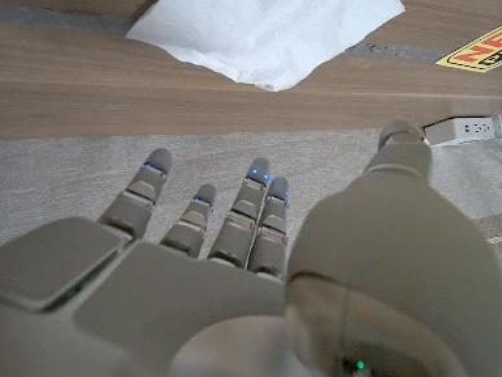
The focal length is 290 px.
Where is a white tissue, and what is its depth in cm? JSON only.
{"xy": [266, 8], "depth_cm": 19.3}
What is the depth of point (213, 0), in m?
0.183
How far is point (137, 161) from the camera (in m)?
0.440
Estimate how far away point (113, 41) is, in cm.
21.4
